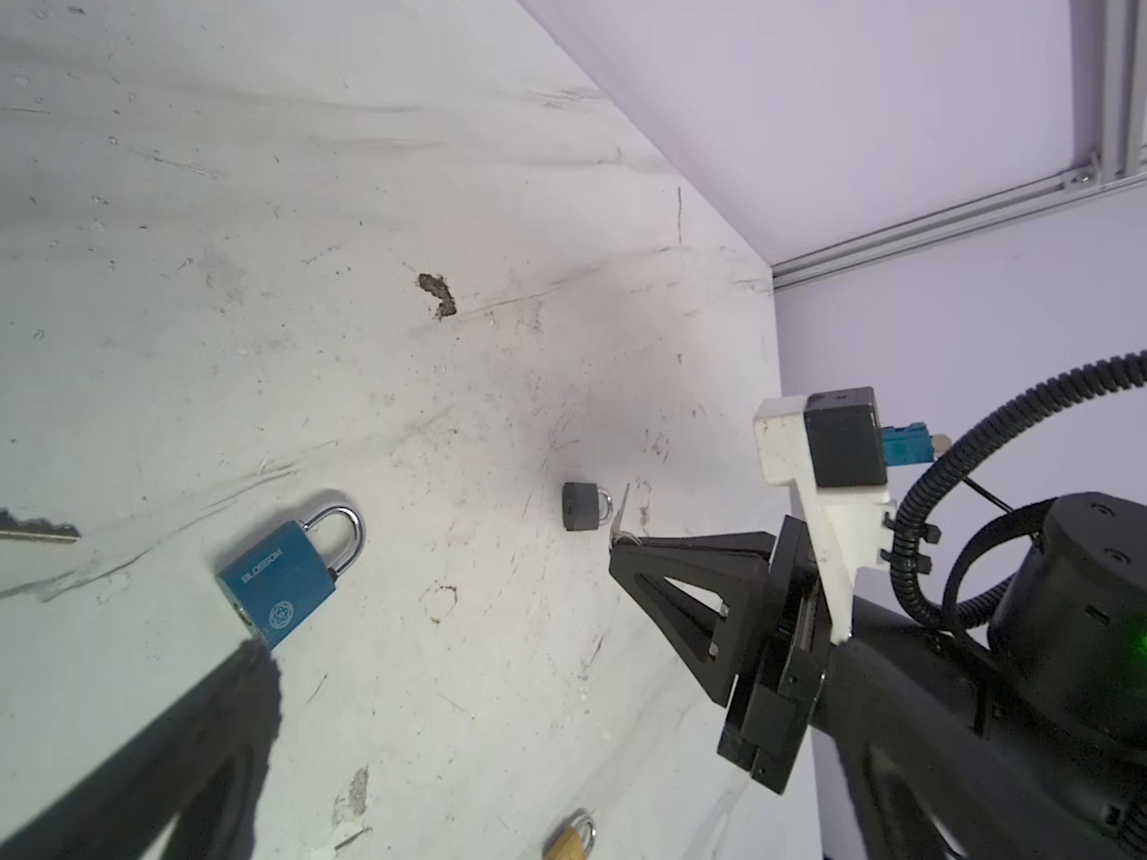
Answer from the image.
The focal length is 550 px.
From this vantage point, how far off is the blue padlock in meters? Return JSON.
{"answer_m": 0.235}
Can you estimate how wide the blue padlock actually is in meters? Return JSON.
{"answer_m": 0.037}
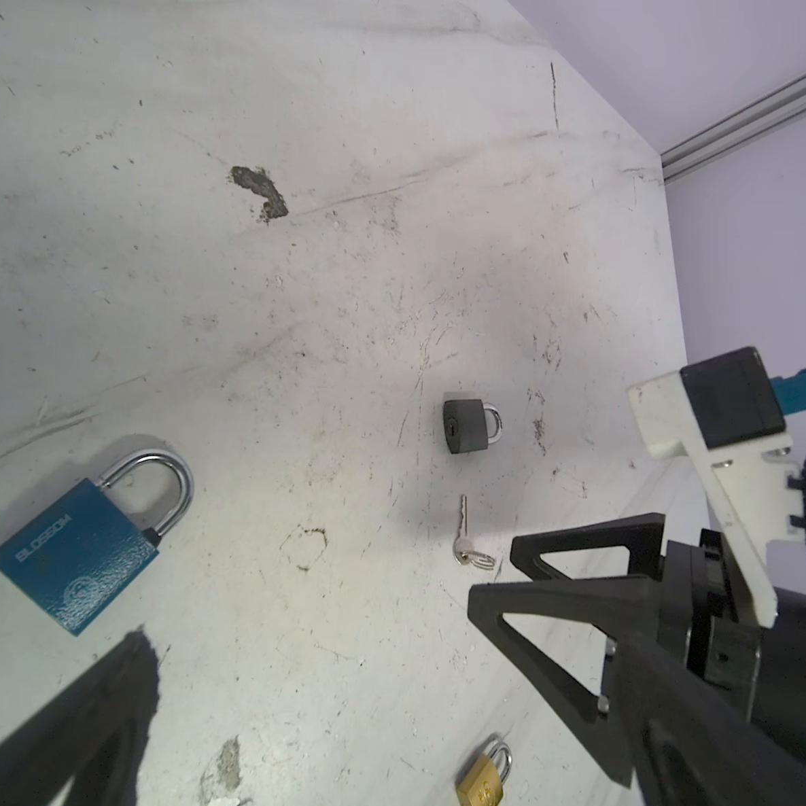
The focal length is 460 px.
From this vantage point, how far off is the small silver key at (464, 548) in meters? Return JSON.
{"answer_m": 0.291}
